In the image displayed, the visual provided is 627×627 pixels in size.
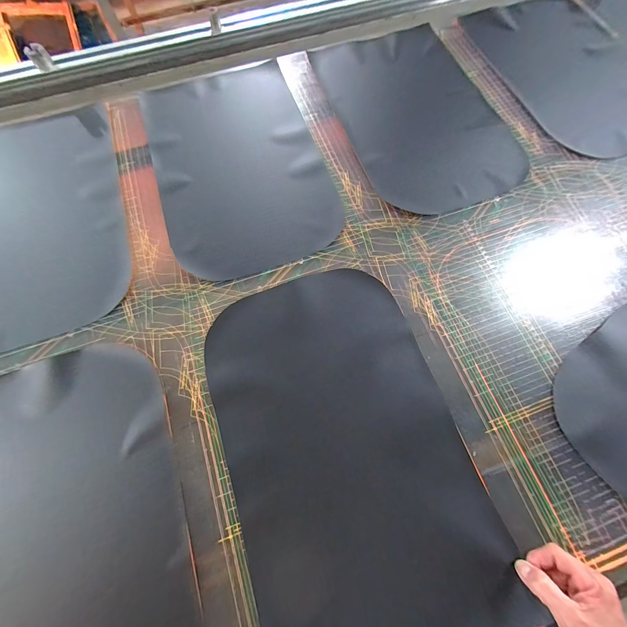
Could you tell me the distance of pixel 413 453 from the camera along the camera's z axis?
16.42 inches

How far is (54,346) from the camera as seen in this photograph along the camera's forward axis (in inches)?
17.49

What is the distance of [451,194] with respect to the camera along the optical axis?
0.53 metres

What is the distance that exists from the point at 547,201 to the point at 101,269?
2.735ft

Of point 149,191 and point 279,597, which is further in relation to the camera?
point 149,191

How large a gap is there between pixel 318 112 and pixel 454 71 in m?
0.34

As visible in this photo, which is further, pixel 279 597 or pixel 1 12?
pixel 1 12

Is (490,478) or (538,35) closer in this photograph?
(490,478)

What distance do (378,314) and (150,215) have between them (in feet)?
1.51

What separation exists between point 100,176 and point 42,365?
37.6 cm

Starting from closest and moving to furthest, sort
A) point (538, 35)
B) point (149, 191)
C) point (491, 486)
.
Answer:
point (491, 486) → point (149, 191) → point (538, 35)

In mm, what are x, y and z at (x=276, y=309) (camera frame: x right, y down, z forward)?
(-64, -7, 474)

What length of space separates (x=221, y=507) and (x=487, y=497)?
14.16 inches

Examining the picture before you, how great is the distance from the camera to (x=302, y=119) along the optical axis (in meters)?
0.58

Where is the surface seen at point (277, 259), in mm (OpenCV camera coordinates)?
(-65, -97, 496)

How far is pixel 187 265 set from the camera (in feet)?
1.59

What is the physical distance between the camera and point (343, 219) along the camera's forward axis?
1.680 feet

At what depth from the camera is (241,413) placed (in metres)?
0.42

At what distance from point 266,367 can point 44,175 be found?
586 millimetres

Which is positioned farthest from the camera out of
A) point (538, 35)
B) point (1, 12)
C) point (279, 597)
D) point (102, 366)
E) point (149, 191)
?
point (1, 12)

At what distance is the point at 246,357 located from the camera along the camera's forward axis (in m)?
0.45

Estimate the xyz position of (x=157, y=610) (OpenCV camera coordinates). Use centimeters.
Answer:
(-19.6, 37.5, 34.7)

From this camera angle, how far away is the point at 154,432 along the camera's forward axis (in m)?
0.41
